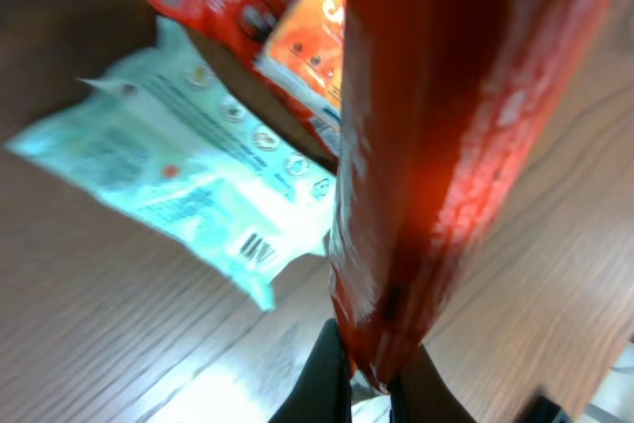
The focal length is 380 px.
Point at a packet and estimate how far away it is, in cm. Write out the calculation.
Pixel: (160, 145)
Edge pixels: (87, 81), (280, 269)
Apparent span = sqrt((280 - 87)^2 + (269 - 81)^2) = 269 px
Physical span: about 12.1 cm
Distance from the camera = focal length * physical span / apparent span = 380 * 12.1 / 269 = 17.1 cm
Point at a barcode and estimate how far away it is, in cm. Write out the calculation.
Pixel: (257, 252)
Edge pixels: (245, 241), (268, 260)
Apparent span = sqrt((268 - 245)^2 + (260 - 241)^2) = 30 px
Physical span: about 1.4 cm
Distance from the camera = focal length * physical span / apparent span = 380 * 1.4 / 30 = 17.7 cm
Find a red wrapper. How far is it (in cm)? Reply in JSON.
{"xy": [460, 66], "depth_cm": 3.9}
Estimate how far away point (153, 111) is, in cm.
15.5
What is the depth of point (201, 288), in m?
0.193
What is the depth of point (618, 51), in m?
0.332
